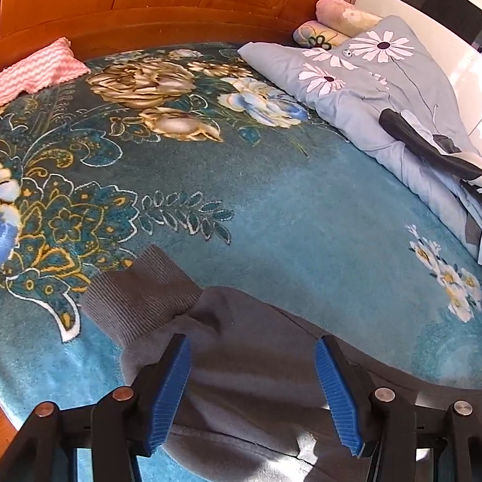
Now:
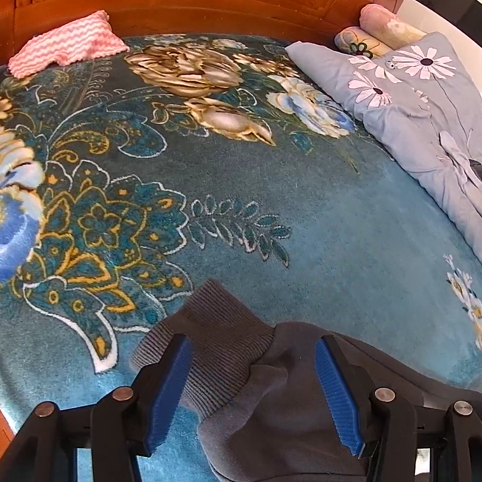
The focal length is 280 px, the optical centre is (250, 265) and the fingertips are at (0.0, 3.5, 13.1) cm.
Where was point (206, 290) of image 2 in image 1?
[146, 253]
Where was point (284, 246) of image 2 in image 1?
[226, 227]
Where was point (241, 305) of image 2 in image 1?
[177, 269]
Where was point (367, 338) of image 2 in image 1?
[313, 303]
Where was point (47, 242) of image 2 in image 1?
[24, 243]
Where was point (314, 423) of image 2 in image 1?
[251, 389]
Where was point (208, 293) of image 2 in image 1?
[148, 256]
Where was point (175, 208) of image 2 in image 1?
[128, 204]
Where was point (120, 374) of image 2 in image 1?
[81, 342]
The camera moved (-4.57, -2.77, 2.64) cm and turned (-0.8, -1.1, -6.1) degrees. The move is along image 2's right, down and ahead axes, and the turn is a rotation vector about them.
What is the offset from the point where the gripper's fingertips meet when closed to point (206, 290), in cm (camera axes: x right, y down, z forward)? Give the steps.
Same point in image 1: (146, 253)
Lens distortion: too large to triangulate
Depth by eye ≈ 16.0 cm
Right of the camera = (x − centre x) × depth / focal length = (206 − 250) × 16.0 / 280 = -2.5 cm
Down from the camera = (y − centre y) × depth / focal length = (290 − 265) × 16.0 / 280 = 1.4 cm
Offset = (right, down, depth) − fingertips = (-2.5, 1.4, 16.0) − (0.0, 3.5, 13.1) = (-2.5, -2.1, 2.9) cm
Between the fingers? no
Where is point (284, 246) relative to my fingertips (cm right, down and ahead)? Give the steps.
Same point in image 1: (226, 227)
Lens distortion: small
Corrected for the turn = (226, 227) rotated by (0.8, 1.1, 6.1) degrees = (236, 221)
Shift in x = 236 − 284 = -48 px
Pixels from centre = 236 − 250 = -14 px
Depth = (focal length × move right − pixels from centre × move ahead) / shift = (280 × (-4.57) − (-14) × 2.64) / (-48) = (-1279.6 − (-36.96)) / (-48) = -1242.64 / (-48) = 25.9 cm
Right of the camera = (x − centre x) × depth / focal length = (284 − 250) × 25.9 / 280 = 3.1 cm
Down from the camera = (y − centre y) × depth / focal length = (246 − 265) × 25.9 / 280 = -1.8 cm
Offset = (right, down, depth) − fingertips = (3.1, -1.8, 25.9) − (0.0, 3.5, 13.1) = (3.1, -5.3, 12.8) cm
Between the fingers? no
